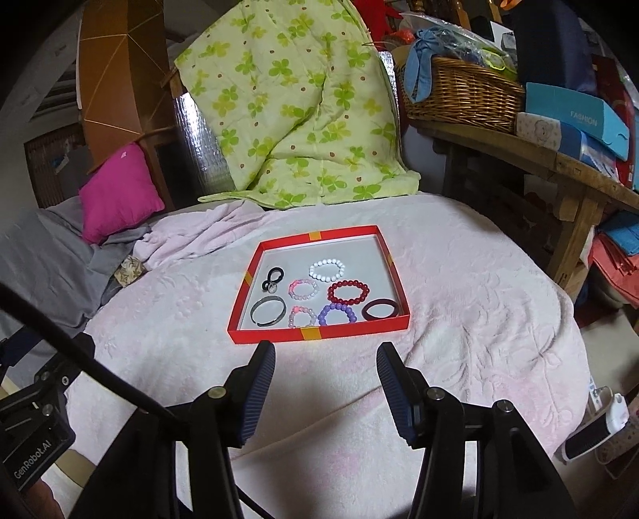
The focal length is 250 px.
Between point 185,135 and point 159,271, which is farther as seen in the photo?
point 185,135

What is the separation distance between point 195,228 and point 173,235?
0.290 feet

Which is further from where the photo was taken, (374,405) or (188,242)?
(188,242)

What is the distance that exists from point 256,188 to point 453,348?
95.9 cm

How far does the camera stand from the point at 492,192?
29.79 inches

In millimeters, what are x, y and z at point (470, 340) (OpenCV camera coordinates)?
(207, 83, 295)

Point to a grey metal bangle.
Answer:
[268,312]

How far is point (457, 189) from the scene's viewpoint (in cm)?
103.0

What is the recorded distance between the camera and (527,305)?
31.7cm

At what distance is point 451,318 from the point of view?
33.4cm

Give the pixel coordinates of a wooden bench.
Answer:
[519,159]

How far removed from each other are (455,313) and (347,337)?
174mm

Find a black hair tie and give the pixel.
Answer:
[272, 277]

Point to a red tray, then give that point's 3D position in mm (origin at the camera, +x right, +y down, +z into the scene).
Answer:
(319, 334), at (-6, 73, 334)

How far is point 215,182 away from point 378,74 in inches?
35.11

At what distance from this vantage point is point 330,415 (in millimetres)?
248

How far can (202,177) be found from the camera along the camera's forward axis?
1029 mm

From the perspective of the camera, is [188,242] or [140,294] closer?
[140,294]

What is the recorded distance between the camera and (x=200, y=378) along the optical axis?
0.315 m

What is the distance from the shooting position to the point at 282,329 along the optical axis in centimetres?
33.0

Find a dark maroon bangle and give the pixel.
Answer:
[380, 309]

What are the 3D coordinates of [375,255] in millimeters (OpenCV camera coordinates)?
(102, -52, 478)

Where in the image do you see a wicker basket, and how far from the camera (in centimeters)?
[463, 92], 46.1 centimeters
